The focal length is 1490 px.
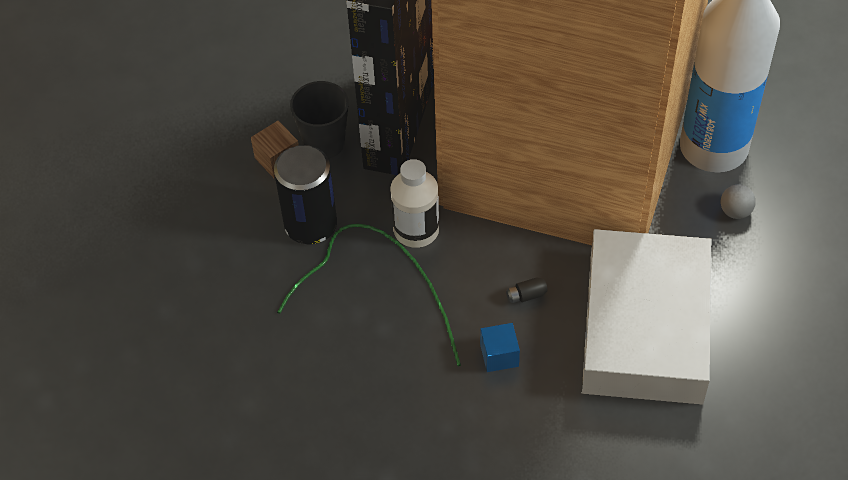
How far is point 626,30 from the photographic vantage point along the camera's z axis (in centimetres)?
150.2

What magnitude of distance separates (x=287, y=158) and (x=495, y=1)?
362 mm

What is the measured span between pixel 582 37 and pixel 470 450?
480 millimetres

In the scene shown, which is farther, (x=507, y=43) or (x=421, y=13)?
(x=421, y=13)

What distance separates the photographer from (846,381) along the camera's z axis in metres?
1.713

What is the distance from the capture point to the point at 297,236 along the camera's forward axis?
5.987 ft

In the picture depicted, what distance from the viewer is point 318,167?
1.753 metres

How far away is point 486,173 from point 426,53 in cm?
20.5

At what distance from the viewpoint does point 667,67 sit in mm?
1533

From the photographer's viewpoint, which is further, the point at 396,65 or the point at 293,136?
the point at 293,136

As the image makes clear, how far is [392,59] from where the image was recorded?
5.608 feet

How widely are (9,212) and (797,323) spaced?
97.7cm

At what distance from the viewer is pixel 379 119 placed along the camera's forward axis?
5.933ft

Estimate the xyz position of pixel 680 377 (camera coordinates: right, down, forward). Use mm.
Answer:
(285, 153, 1658)

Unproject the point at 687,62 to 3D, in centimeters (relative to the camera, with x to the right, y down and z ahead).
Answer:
(30.8, -20.8, 174.8)

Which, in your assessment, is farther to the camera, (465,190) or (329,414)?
(465,190)

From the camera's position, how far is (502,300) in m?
1.787
